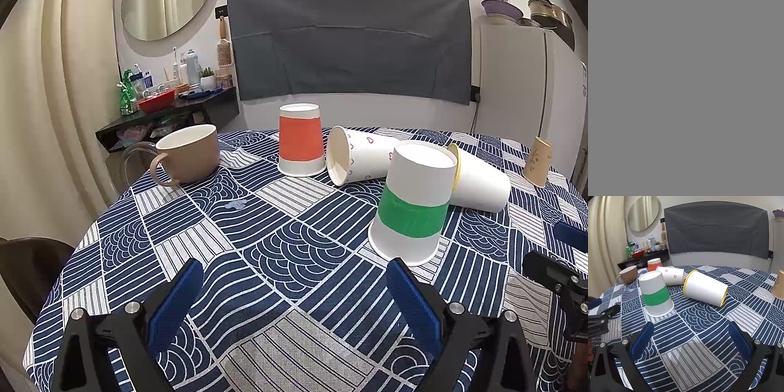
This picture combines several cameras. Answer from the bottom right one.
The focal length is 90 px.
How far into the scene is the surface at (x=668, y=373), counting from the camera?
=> Approximately 3.9 inches
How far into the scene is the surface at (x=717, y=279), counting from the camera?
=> Approximately 13.1 inches
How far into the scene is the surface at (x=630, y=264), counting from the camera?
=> Approximately 37.5 inches
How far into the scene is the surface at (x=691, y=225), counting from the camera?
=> Approximately 30.6 inches
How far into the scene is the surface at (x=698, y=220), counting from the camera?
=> Approximately 28.3 inches
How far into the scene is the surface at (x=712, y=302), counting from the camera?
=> Approximately 8.0 inches
